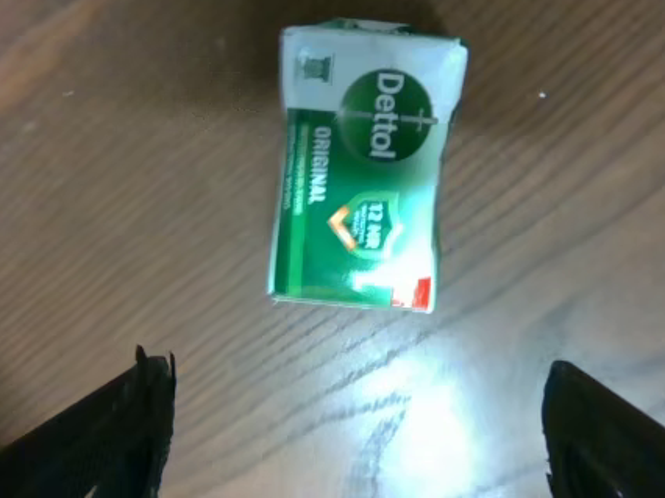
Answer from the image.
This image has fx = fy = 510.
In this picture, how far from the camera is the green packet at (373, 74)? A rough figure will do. Approx. 15 cm
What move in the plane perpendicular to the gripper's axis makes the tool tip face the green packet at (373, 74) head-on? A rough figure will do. Right: 0 cm, up: 5 cm
